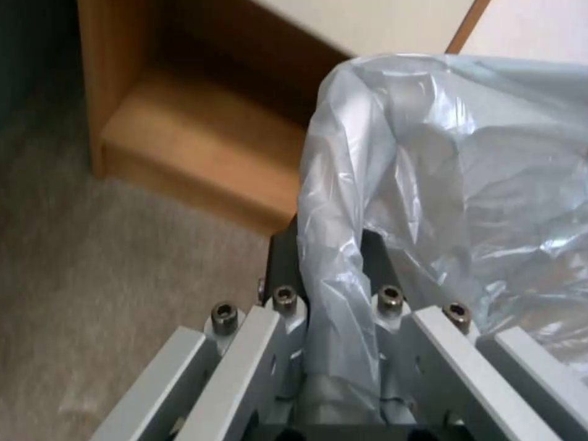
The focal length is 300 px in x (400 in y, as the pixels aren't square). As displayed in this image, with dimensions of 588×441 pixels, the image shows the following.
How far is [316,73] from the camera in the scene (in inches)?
25.38

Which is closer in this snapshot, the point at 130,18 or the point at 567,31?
the point at 130,18

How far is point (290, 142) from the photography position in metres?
0.567

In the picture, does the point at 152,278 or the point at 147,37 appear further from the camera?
the point at 147,37

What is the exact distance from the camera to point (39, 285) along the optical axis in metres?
0.360

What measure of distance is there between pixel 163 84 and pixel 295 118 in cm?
24.7

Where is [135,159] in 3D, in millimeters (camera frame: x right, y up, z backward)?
(-230, 67, -438)

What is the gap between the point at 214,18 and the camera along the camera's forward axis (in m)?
0.593

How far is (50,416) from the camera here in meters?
0.310

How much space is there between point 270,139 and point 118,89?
24.4 centimetres

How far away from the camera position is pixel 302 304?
99 mm

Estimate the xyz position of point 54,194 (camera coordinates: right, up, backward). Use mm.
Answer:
(-333, 27, -415)

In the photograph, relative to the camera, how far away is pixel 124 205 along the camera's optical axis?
45.0 centimetres

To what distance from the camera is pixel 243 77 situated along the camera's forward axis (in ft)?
2.007

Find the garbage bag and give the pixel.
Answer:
[440,182]

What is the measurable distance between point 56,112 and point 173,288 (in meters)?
0.292

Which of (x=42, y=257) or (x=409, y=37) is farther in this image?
(x=42, y=257)

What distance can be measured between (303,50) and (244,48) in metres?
0.123
